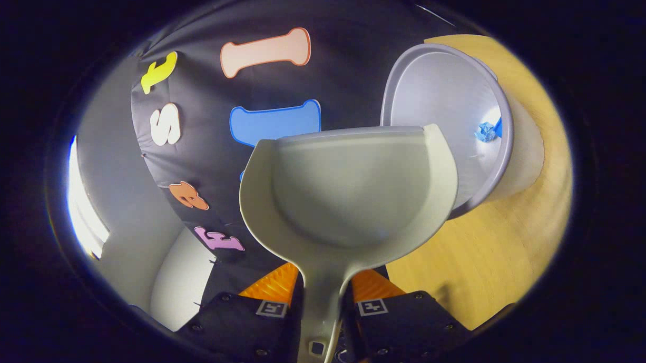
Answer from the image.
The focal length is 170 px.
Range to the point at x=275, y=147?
The camera is 191 millimeters from the point at x=275, y=147.
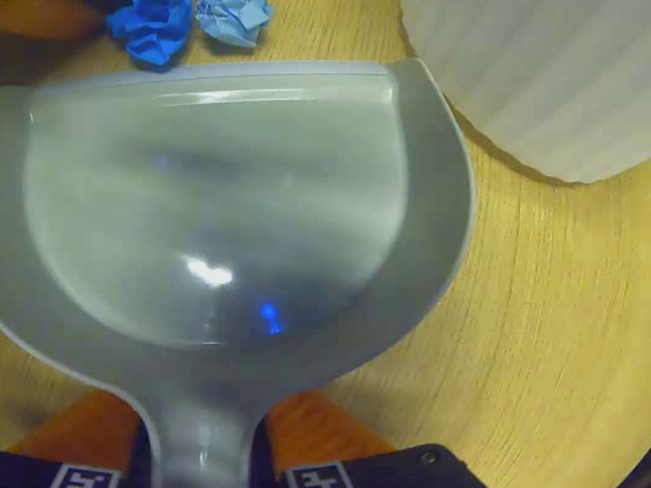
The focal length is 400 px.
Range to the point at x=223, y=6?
The camera is 154 millimeters from the point at x=223, y=6.
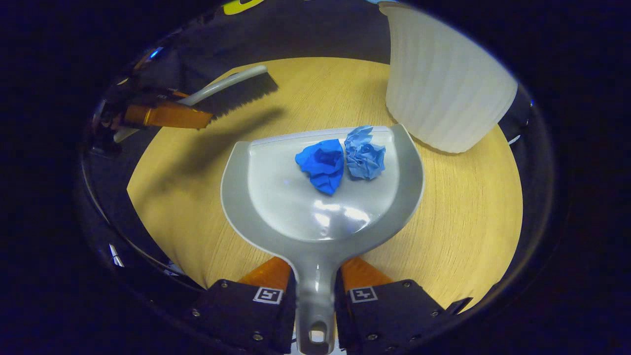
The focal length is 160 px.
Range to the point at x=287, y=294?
The camera is 69 millimeters from the point at x=287, y=294.
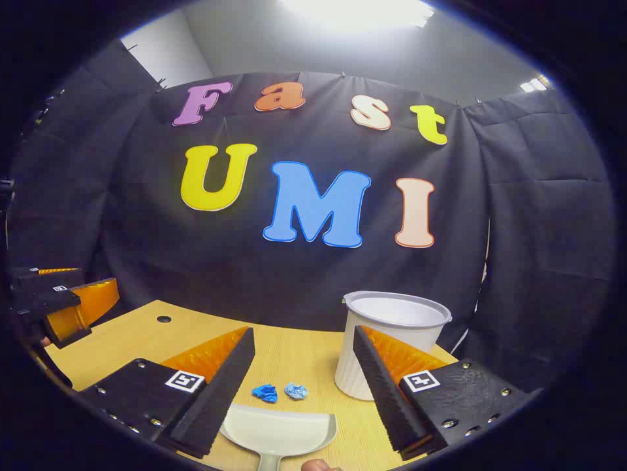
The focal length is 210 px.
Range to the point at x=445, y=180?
The camera is 756 millimeters from the point at x=445, y=180.
